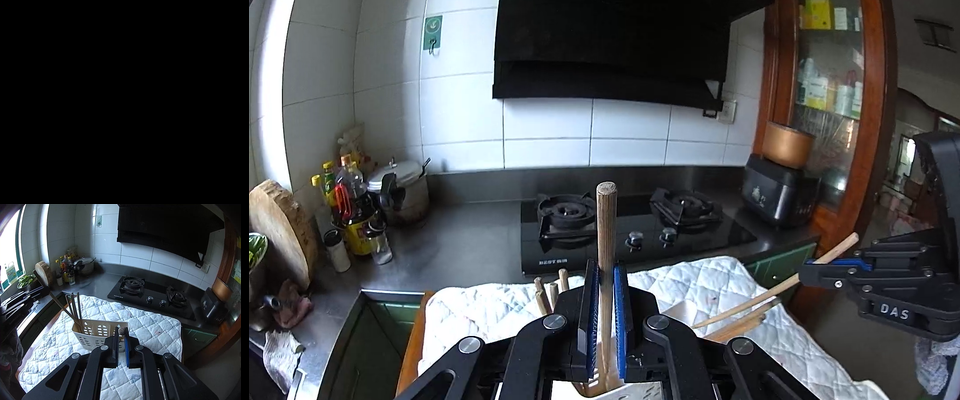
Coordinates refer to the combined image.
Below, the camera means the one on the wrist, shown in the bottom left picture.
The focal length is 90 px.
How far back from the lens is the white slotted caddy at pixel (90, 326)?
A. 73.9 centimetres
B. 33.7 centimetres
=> B.
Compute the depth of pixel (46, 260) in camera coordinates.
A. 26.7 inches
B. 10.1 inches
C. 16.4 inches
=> A.
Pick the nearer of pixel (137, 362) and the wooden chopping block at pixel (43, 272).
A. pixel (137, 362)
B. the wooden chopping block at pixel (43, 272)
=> A.
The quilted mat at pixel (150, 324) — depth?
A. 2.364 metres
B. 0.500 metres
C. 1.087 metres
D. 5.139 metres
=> B.
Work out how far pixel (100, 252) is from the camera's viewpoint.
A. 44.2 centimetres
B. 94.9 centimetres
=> B.
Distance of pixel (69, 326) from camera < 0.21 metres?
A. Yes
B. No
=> B.
